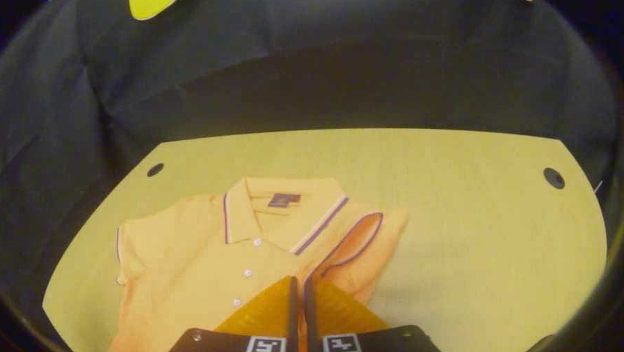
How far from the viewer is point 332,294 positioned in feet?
0.379

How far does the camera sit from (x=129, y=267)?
21.8 centimetres

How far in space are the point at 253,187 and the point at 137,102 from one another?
0.547 m

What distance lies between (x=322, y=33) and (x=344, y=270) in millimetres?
414

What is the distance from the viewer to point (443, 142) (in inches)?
14.17

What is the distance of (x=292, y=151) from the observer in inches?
16.37

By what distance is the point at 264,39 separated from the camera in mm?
350

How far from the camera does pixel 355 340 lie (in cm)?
6.3

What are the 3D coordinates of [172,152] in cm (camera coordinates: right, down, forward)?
(-38.7, -7.5, 53.1)

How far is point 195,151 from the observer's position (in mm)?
497

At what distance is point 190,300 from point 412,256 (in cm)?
24.3

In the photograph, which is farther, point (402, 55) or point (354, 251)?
point (402, 55)

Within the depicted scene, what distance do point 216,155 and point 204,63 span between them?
24.9 centimetres

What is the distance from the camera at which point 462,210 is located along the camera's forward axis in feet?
0.756

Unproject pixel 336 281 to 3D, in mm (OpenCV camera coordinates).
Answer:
(24, 112, 187)

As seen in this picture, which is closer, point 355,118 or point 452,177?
point 452,177

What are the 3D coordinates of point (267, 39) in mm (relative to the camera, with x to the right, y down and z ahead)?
(-80, -299, 349)

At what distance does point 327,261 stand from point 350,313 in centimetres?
11.6

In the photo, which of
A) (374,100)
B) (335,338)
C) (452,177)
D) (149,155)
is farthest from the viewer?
(149,155)

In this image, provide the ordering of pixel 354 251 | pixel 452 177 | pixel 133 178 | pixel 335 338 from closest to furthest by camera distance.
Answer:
pixel 335 338, pixel 354 251, pixel 452 177, pixel 133 178

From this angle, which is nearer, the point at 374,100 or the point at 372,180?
the point at 372,180

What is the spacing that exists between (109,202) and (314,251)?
0.532m

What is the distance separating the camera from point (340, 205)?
273 millimetres
